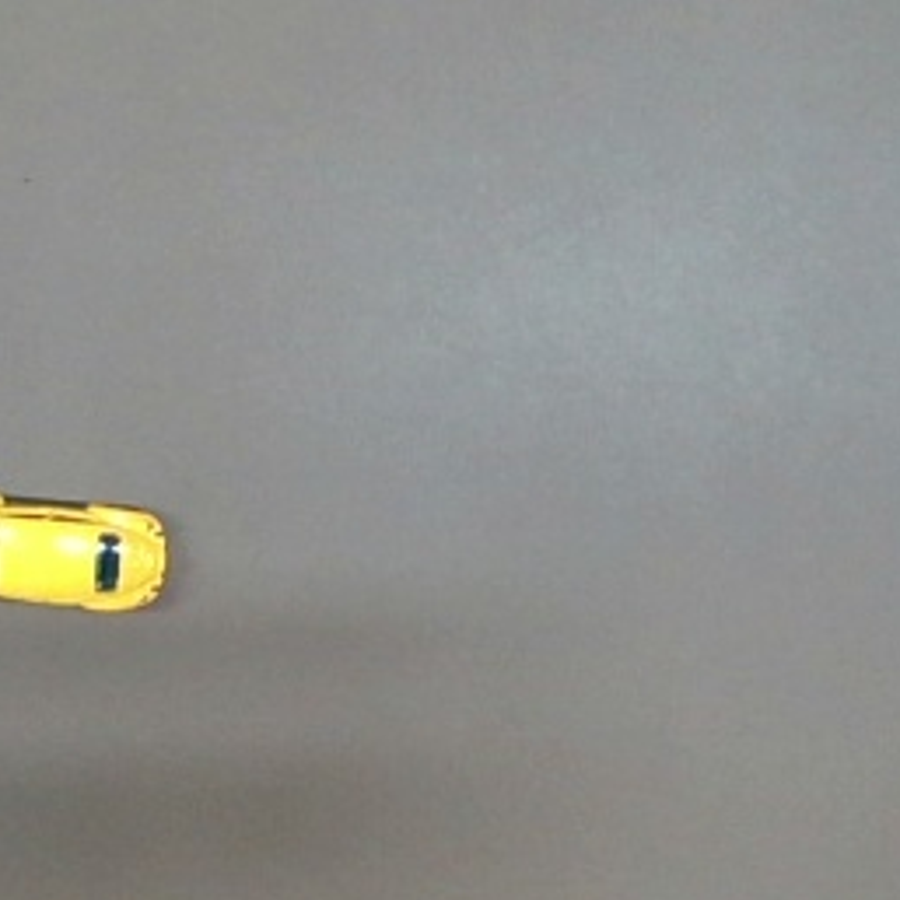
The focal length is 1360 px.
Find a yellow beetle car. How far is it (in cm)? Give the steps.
Pixel: (85, 555)
Endpoints: (42, 600), (49, 502)
Span in the image = √((49 − 42)² + (600 − 502)²) = 98 px
Actual span ≈ 4.2 cm
Distance = focal length × actual span / span in the image = 1360 × 4.2 / 98 = 58.3 cm
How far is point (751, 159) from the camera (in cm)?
60.0
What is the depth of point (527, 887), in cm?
62.0
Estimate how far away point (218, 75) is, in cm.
59.9
